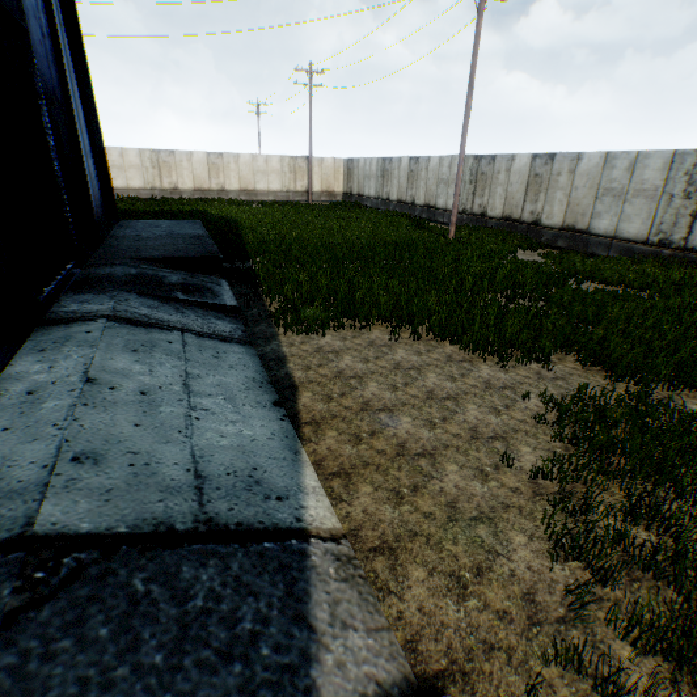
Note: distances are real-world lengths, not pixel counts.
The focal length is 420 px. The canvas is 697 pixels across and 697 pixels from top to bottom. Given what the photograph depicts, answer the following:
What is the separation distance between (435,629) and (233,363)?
448cm

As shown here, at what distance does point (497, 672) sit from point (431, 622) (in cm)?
47

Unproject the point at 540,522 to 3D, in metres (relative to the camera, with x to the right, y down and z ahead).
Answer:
(1.72, 1.56, 3.73)

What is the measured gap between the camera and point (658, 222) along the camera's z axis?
14247mm

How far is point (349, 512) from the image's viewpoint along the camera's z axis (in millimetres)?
3789

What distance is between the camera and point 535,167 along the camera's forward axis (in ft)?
61.4

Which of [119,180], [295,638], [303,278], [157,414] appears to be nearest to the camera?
[295,638]

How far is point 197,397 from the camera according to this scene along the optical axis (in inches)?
194

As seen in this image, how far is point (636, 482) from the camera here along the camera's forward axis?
171 inches

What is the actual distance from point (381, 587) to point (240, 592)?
1.06 m

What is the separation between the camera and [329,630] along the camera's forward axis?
8.72 feet

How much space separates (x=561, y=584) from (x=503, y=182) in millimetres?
20785

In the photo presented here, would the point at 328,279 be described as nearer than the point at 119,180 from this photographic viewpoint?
Yes

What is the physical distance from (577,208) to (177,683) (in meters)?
19.4

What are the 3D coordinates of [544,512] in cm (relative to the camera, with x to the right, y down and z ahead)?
(173, 146, 369)

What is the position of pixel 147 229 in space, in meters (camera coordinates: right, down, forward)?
(-7.09, -4.16, 14.79)

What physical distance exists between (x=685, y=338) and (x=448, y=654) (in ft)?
24.5

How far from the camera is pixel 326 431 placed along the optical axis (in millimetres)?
4971

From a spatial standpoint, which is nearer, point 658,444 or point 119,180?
point 658,444

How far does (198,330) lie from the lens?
7.10m

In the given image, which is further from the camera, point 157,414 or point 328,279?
point 328,279

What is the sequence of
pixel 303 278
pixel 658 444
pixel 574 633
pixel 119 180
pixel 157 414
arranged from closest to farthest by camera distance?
pixel 574 633, pixel 157 414, pixel 658 444, pixel 303 278, pixel 119 180

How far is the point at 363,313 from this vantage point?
8.51 m
